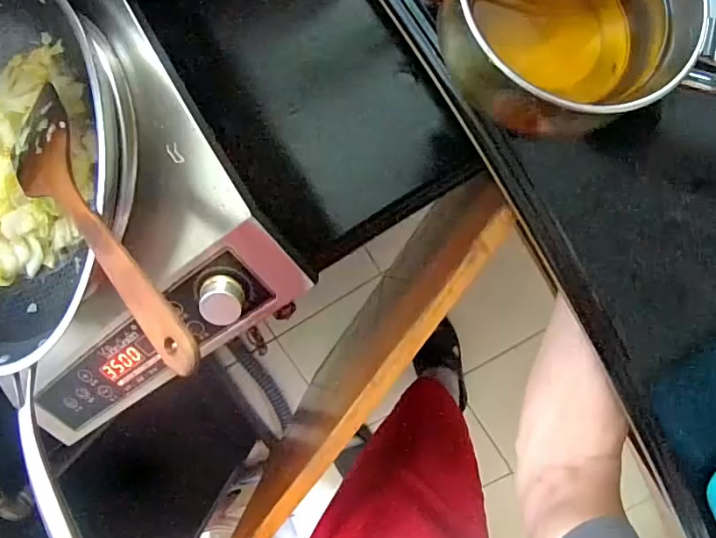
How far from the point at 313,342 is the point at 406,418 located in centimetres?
44.3

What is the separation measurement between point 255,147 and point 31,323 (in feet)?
0.947

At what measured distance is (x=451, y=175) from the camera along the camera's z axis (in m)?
0.472

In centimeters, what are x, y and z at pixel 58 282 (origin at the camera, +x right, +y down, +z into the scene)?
(-26.6, 1.0, 42.6)

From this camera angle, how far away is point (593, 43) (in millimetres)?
275

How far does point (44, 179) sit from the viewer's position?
0.340m

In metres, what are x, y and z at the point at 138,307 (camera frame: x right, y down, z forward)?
(-0.130, 0.022, 0.301)

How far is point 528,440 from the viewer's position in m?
0.394

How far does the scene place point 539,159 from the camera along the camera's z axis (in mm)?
319

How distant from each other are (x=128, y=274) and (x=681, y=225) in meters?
0.350

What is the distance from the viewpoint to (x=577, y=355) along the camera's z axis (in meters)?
0.378

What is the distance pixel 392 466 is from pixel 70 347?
50.7 cm

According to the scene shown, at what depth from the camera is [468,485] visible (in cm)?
71.6

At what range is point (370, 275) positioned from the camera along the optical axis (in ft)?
4.017

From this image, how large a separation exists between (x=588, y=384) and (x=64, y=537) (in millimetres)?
423

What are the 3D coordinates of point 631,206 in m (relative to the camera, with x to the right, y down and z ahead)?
(0.173, -0.041, 0.311)

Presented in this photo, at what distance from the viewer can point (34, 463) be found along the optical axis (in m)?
0.341
